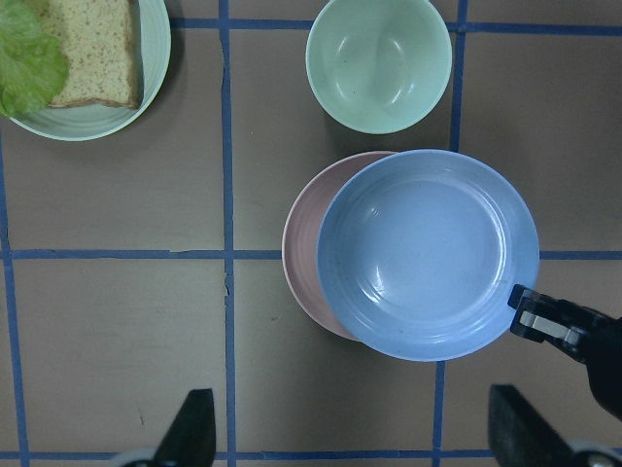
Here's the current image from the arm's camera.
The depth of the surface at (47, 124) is 454 mm.
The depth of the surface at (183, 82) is 460 mm.
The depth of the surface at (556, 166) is 484 mm.
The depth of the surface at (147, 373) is 516 mm.
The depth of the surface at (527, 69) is 462 mm.
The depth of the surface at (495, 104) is 470 mm.
